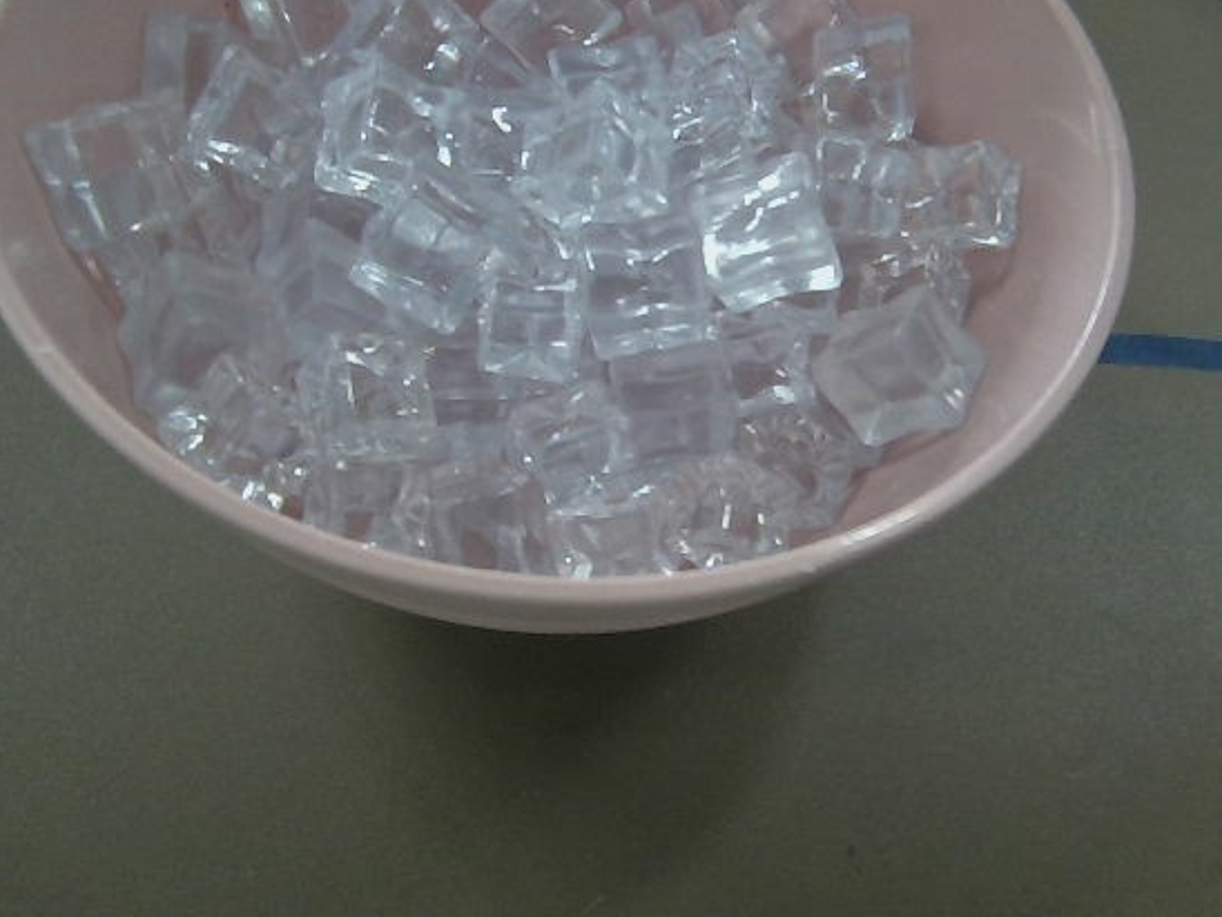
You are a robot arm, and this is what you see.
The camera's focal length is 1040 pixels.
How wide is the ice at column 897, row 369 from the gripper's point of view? about 2.8 centimeters
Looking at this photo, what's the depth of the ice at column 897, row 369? about 20.1 centimeters
